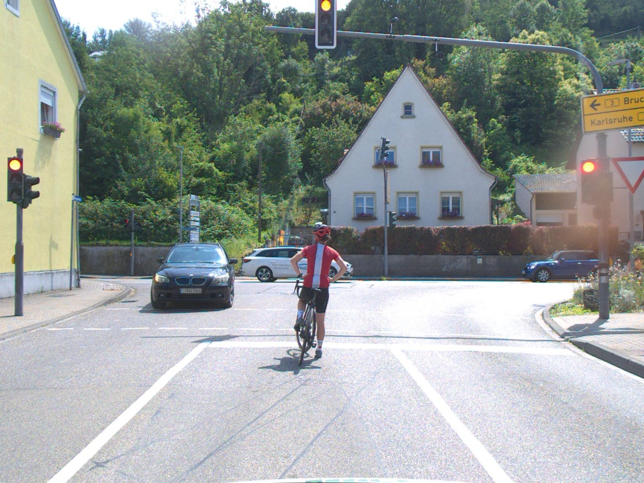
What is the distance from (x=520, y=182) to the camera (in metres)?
56.5

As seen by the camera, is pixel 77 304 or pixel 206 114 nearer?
pixel 77 304

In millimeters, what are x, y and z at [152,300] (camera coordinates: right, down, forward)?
(-4451, 1484, 17069)

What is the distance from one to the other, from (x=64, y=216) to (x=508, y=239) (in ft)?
71.6

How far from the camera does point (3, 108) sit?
54.0 feet

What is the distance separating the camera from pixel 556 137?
236ft

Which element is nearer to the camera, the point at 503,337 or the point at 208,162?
the point at 503,337

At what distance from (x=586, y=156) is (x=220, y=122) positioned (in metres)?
39.6

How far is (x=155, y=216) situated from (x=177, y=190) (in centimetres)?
390

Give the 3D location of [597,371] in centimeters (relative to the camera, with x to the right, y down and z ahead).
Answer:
(340, 153, 806)

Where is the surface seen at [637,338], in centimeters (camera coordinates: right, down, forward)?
(479, 140, 988)

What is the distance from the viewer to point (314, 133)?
69450mm

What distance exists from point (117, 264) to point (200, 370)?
29.2 metres

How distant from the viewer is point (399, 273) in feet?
110

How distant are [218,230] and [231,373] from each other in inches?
1219

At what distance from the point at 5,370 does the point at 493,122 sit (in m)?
66.5

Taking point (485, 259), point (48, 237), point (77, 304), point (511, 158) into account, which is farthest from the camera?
point (511, 158)

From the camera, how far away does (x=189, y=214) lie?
3841 centimetres

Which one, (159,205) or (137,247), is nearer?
(137,247)

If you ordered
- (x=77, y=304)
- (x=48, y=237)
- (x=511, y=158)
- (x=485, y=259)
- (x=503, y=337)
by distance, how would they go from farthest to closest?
(x=511, y=158) > (x=485, y=259) > (x=48, y=237) > (x=77, y=304) > (x=503, y=337)

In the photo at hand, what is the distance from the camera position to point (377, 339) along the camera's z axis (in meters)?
10.2

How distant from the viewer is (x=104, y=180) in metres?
46.2

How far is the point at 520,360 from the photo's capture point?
855 cm
